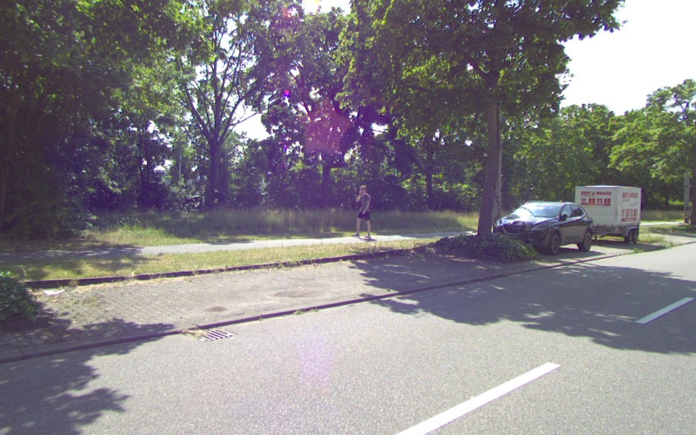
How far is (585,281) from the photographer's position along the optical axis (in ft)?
37.4

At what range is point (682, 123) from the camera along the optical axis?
34.5m

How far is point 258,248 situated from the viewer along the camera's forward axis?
12961mm

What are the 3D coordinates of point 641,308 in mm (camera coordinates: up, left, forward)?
(-1315, -4357, 8480)

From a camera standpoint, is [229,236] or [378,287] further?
[229,236]

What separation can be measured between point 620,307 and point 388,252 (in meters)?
6.29

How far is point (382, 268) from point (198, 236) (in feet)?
22.4

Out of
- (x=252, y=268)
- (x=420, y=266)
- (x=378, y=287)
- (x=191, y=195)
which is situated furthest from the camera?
(x=191, y=195)

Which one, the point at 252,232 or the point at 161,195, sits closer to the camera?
the point at 252,232

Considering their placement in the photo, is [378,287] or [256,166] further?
[256,166]

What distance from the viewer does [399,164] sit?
30142mm

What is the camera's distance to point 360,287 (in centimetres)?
950

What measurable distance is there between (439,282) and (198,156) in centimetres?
2602

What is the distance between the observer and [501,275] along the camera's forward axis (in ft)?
39.8

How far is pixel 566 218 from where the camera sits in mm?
17386

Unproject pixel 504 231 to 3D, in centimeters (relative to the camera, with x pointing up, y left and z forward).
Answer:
(-39, -457, 1616)

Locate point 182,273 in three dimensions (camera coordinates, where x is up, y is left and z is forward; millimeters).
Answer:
(-1004, 3081, 9398)

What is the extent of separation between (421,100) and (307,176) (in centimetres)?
2245

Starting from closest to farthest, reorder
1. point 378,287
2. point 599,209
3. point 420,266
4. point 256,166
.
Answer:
1. point 378,287
2. point 420,266
3. point 599,209
4. point 256,166

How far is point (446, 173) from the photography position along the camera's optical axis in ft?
122

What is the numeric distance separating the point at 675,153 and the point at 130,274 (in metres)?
37.0

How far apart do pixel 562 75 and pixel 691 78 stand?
2488 centimetres

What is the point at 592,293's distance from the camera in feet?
32.2
